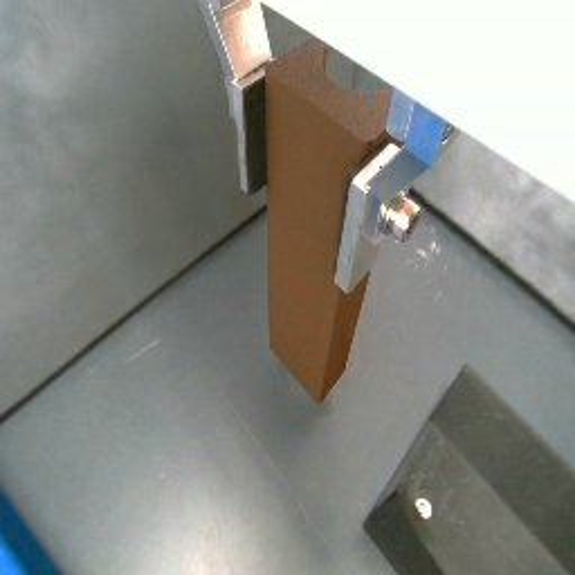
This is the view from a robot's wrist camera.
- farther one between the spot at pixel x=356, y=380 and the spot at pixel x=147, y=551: The spot at pixel x=356, y=380
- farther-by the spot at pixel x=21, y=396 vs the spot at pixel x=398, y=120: 15.4 cm
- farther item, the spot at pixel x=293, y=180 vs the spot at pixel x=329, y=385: The spot at pixel x=329, y=385
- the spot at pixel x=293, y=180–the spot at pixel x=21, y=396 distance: 23.7 cm
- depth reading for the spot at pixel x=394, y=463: 25.0 cm
